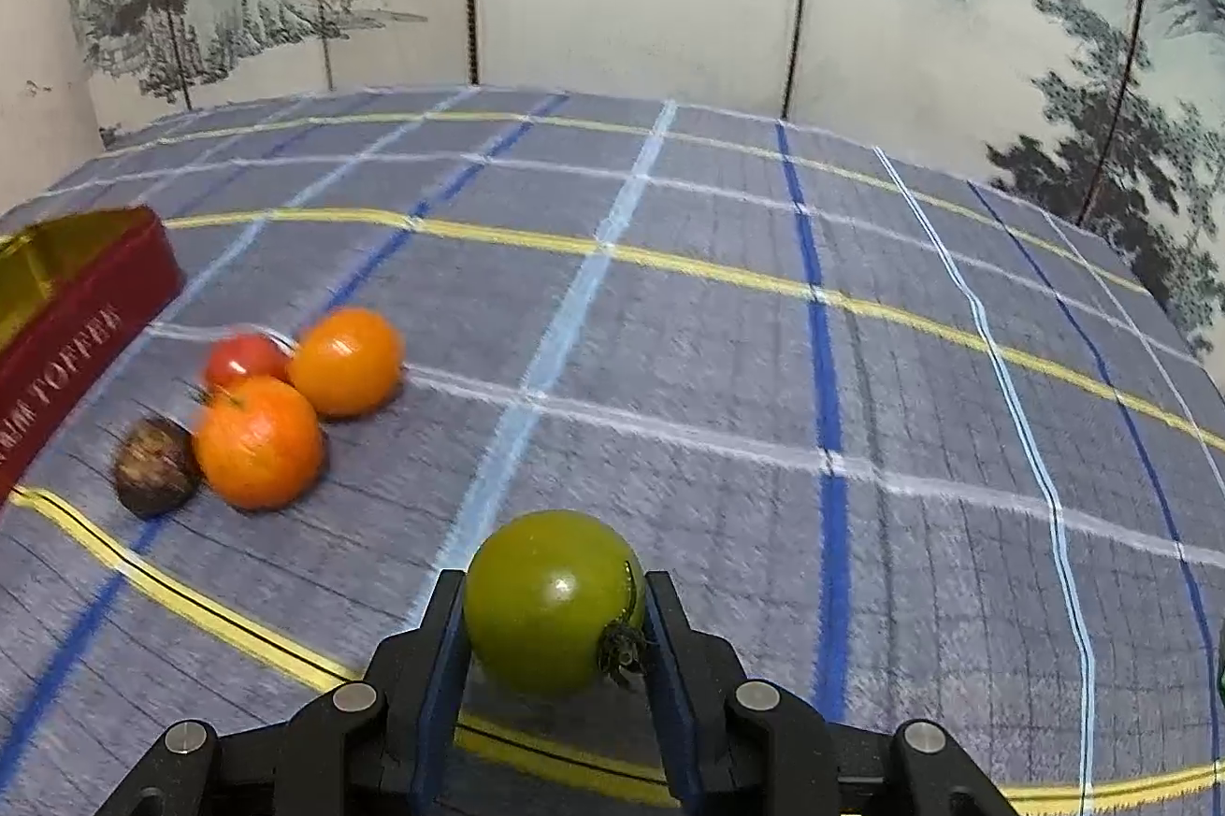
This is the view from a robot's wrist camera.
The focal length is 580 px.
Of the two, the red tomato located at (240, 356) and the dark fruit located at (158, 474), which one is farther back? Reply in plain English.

I'd go with the red tomato.

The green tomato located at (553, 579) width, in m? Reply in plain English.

Just about 0.03 m.

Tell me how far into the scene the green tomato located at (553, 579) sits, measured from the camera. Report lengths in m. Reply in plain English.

Maybe 0.09 m.

